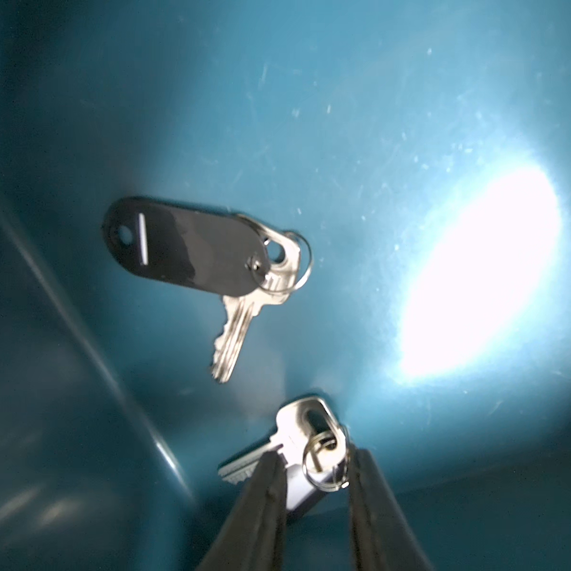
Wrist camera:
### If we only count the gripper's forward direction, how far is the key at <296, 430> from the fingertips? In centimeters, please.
1.5 cm

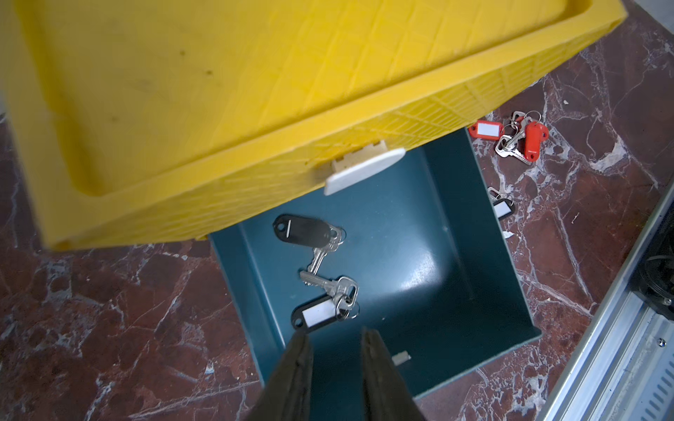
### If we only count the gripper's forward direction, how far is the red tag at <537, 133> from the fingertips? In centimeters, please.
26.0 cm

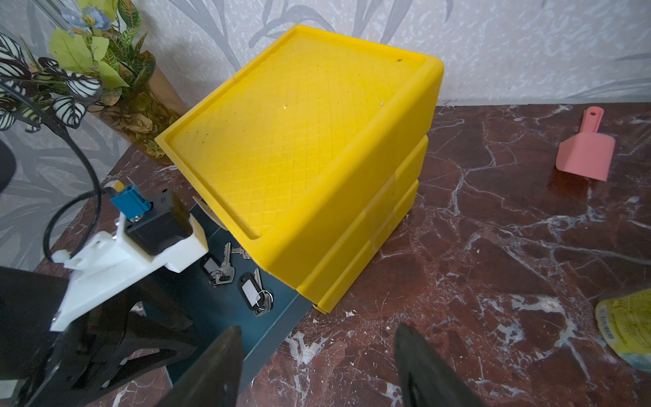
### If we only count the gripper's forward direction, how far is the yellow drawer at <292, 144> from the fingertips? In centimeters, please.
12.1 cm

